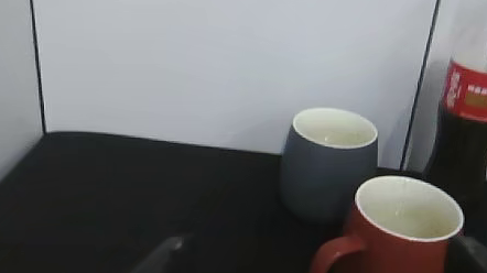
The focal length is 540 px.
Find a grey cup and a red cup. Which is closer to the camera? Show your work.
Grey cup: pixel (328, 161), depth ≈ 46.3 cm
Red cup: pixel (391, 252), depth ≈ 35.9 cm
Comparison: 35.9 < 46.3
Closer to the camera: red cup
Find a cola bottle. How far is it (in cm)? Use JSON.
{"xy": [480, 94], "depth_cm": 46.6}
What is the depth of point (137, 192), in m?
0.503
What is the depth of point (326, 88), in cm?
57.9
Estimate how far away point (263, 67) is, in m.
0.573
